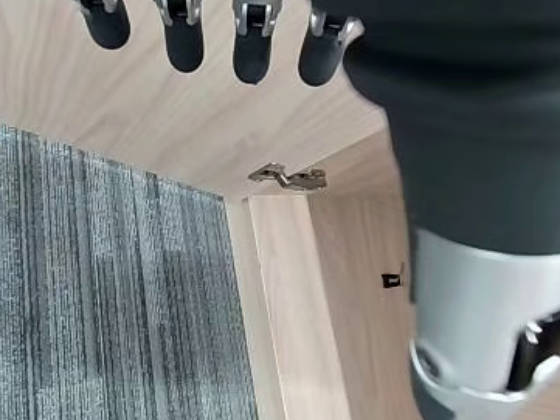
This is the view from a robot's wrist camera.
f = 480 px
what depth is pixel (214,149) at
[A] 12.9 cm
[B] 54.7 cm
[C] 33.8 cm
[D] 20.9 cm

[B] 54.7 cm

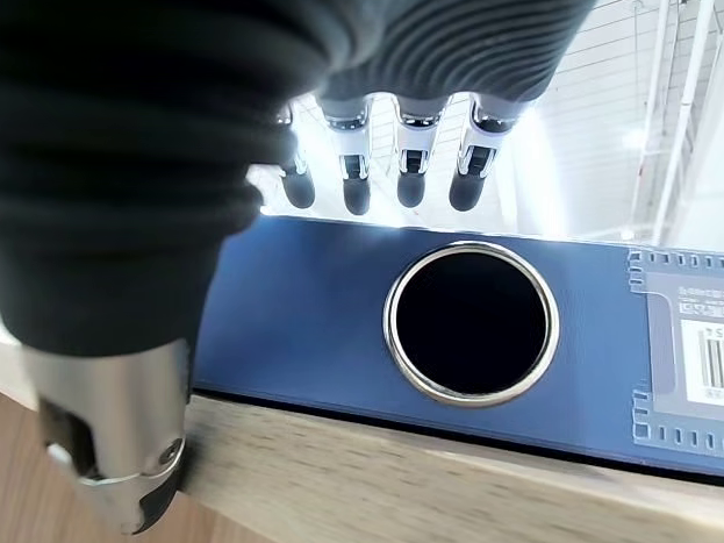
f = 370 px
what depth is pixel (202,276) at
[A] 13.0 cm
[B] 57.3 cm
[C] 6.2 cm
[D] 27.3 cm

[C] 6.2 cm

